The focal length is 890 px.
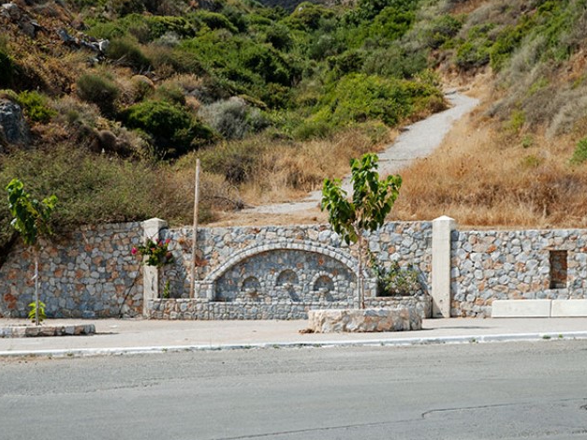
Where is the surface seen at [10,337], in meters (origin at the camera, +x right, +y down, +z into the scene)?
(-6.26, 2.60, 19.65)

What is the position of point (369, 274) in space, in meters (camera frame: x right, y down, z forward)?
(2.05, 1.48, 23.95)

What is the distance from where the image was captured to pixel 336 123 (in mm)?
47518

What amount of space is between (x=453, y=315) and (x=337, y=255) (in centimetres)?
351

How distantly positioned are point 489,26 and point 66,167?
40.4 metres

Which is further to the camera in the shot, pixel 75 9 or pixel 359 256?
pixel 75 9

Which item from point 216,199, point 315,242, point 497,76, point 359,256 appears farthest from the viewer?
point 497,76

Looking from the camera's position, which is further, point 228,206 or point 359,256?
point 228,206

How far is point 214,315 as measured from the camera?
2479 cm

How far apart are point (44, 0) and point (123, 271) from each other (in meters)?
36.2

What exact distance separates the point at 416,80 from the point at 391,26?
1788 cm

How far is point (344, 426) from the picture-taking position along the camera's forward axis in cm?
894

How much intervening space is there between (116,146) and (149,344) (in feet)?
81.8

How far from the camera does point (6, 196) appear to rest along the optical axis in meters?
26.4

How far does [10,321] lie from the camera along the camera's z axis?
2523 centimetres

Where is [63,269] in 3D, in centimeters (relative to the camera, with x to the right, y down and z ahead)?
(-685, 146, 2642)

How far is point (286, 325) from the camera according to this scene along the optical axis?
22077 mm

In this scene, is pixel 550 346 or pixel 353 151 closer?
pixel 550 346

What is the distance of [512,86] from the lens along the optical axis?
4552cm

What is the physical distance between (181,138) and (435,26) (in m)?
26.7

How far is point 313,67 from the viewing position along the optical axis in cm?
6839

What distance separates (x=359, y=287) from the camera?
1971cm

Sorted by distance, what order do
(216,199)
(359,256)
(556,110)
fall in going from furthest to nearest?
(556,110) > (216,199) > (359,256)
